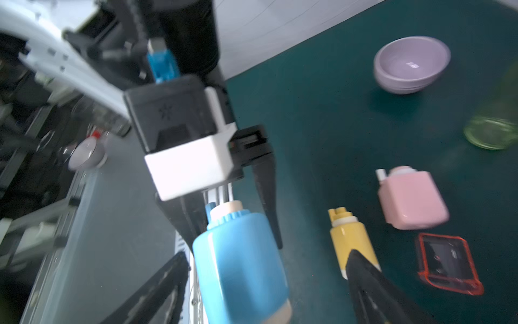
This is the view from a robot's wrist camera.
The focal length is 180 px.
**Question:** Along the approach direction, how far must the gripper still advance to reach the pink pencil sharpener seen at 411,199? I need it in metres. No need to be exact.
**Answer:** 0.14 m

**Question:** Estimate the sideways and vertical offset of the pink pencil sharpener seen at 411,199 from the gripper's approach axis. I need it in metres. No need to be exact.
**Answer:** Right 0.20 m / down 0.07 m

